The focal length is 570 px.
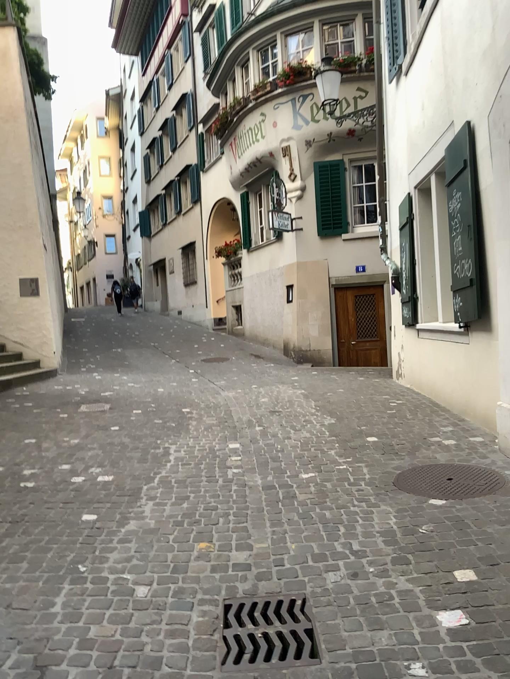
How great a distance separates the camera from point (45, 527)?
10.6ft

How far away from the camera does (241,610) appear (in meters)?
2.40

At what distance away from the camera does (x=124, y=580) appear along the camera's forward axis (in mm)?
2613

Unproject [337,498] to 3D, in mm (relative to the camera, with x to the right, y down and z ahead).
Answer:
(526, 1052, 3570)

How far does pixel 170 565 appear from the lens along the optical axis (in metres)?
2.77

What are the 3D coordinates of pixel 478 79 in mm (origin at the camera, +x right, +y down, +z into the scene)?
(1715, -1934, 4328)

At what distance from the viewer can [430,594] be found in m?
2.41

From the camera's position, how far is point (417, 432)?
16.1 ft

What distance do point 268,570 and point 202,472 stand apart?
1520 millimetres

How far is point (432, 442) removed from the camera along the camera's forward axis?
459cm

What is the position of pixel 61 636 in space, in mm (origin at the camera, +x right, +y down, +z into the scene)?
(-746, 1181, 2191)

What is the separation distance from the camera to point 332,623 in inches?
88.7

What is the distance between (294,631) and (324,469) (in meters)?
1.96

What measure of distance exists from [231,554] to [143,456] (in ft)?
6.16

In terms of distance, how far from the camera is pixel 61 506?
354cm

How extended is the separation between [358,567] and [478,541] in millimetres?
644
